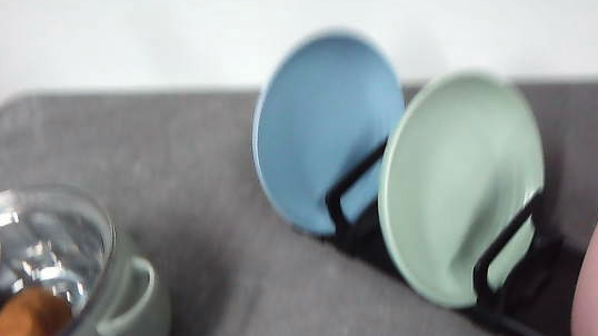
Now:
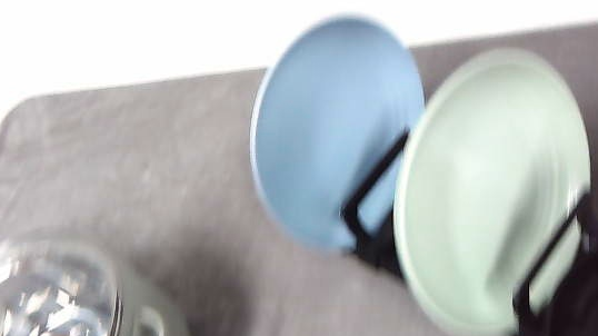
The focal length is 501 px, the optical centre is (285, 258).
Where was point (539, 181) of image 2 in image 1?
[500, 187]
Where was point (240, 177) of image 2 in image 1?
[229, 175]
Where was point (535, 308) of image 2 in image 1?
[491, 284]
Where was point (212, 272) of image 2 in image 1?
[195, 251]
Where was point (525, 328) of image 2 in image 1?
[482, 302]
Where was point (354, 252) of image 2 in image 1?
[332, 238]
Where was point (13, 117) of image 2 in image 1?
[6, 111]
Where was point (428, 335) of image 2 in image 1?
[394, 312]
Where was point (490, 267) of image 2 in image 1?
[454, 249]
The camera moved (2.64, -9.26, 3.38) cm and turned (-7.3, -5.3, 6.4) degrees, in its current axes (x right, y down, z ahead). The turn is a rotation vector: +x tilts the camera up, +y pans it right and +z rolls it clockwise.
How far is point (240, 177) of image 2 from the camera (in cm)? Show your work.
Same point in image 1: (229, 175)
Lens distortion: small
Corrected for the turn = (229, 175) rotated by (7.3, 5.3, -6.4) degrees = (262, 113)
Parallax in y = 113 - 177 = -64 px
Pixels from centre = 113 - 258 = -145 px
Depth = (focal length * move down - pixels from centre * move ahead) / parallax = (501 * (-9.26) - (-145) * 3.38) / (-64) = (-4639.26 - (-490.1)) / (-64) = -4149.16 / (-64) = 64.8 cm
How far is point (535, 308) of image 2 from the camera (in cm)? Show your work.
Same point in image 1: (491, 284)
Lens distortion: small
Corrected for the turn = (491, 284) rotated by (7.3, 5.3, -6.4) degrees = (547, 193)
Parallax in y = 193 - 308 = -115 px
Pixels from centre = 193 - 258 = -65 px
Depth = (focal length * move down - pixels from centre * move ahead) / parallax = (501 * (-9.26) - (-65) * 3.38) / (-115) = (-4639.26 - (-219.7)) / (-115) = -4419.56 / (-115) = 38.4 cm
